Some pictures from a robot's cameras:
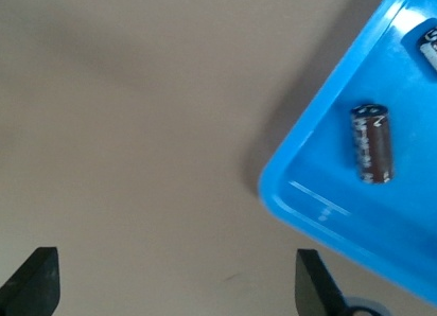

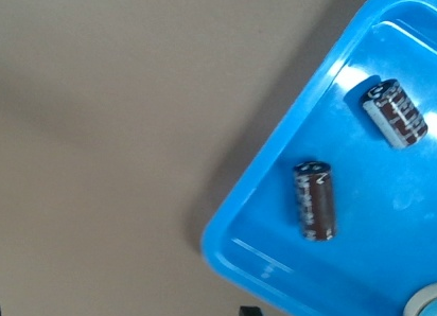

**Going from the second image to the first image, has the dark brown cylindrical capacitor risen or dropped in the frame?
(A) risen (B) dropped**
A

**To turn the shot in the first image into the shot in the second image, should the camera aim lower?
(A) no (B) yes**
A

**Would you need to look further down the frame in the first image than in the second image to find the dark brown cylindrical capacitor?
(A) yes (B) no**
B

